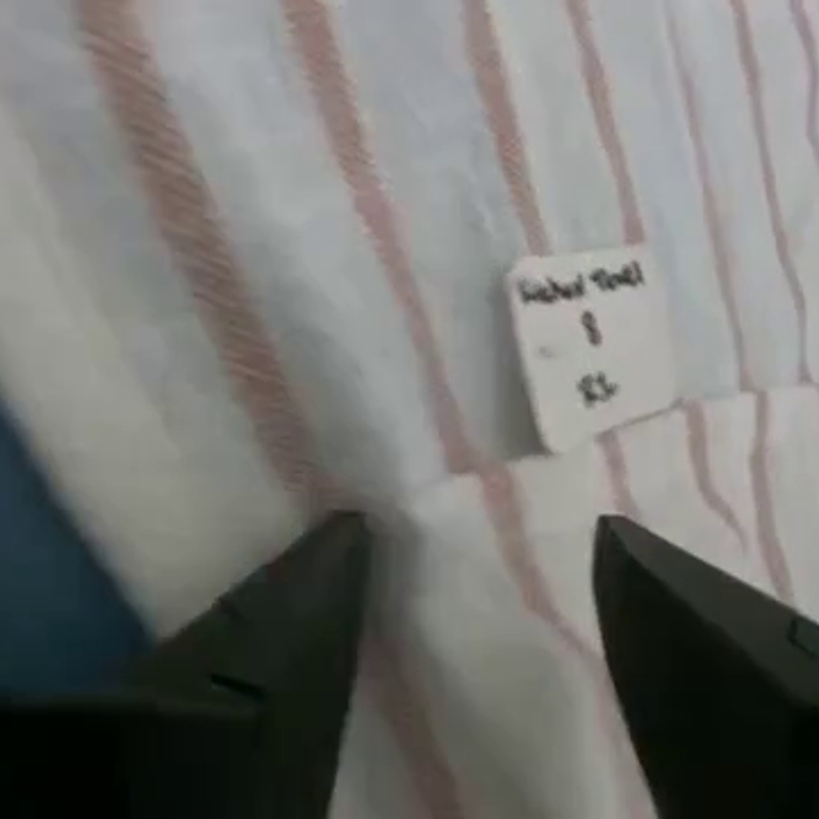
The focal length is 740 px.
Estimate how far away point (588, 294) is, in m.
0.14
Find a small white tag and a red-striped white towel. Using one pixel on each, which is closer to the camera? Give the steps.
Small white tag: at (585, 296), depth ≈ 14.4 cm
Red-striped white towel: at (226, 192), depth ≈ 9.6 cm
Compare the depths: 9.6 < 14.4
Closer to the camera: red-striped white towel
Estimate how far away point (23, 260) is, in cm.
8.6
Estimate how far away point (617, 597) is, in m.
0.09
